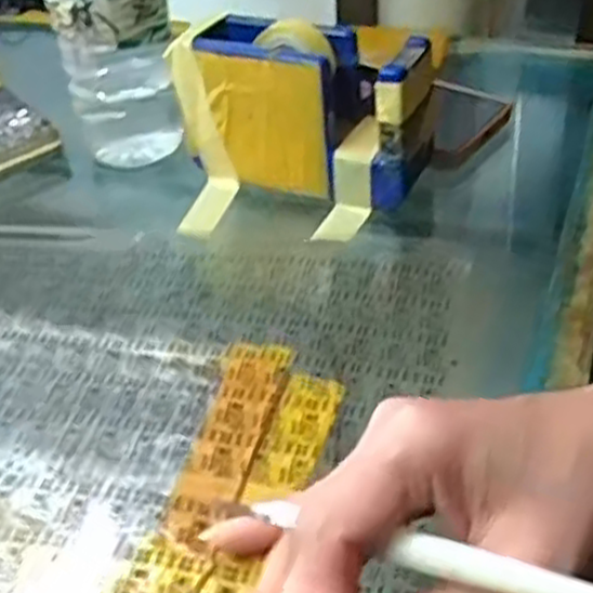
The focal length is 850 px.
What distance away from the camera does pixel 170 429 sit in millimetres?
334

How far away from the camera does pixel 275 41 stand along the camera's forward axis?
430 mm

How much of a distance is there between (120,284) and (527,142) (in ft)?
1.244

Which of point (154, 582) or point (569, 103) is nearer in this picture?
point (154, 582)

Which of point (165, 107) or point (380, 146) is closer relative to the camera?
point (380, 146)

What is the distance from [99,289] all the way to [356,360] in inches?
5.35

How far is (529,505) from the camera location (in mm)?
252

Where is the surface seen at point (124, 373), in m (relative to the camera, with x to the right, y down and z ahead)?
(-0.072, 0.033, 0.360)

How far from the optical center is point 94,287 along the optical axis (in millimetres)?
414

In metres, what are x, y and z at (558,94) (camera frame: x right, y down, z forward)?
(0.187, -0.144, 0.601)

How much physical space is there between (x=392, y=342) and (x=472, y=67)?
0.326 metres

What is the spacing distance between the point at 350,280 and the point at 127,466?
137 mm

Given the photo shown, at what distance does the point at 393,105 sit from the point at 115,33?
16.2cm

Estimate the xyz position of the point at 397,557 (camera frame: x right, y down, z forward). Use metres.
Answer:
(0.029, 0.074, 0.248)

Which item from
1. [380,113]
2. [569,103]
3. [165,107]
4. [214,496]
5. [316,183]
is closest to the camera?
[214,496]

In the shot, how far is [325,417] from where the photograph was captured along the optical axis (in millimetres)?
337

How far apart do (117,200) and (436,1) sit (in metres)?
0.293

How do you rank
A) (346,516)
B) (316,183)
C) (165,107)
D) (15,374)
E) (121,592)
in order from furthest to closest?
(165,107), (316,183), (15,374), (121,592), (346,516)

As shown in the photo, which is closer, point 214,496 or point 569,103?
point 214,496

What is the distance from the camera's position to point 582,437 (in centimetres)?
26.6

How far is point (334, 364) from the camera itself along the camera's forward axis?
1.173ft

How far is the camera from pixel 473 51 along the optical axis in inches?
24.18

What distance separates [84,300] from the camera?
0.406m
